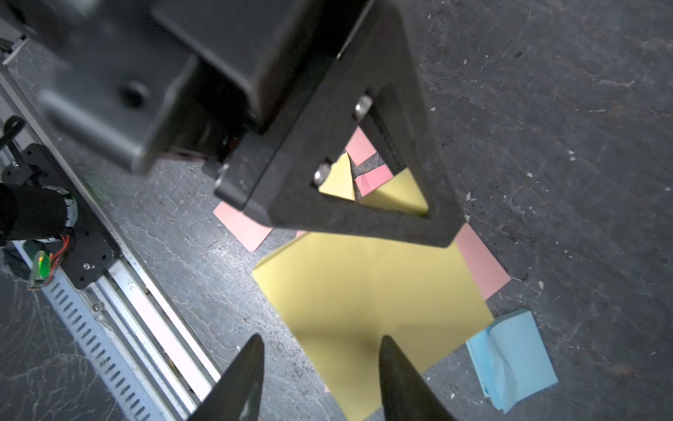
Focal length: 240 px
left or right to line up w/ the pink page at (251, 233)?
Left
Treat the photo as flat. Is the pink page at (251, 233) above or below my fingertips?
Above
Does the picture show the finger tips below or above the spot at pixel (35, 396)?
Above
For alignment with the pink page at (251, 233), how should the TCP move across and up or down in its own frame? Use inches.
Left by 3.8 in; down by 2.9 in
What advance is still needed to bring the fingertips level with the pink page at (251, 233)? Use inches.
7.8 in
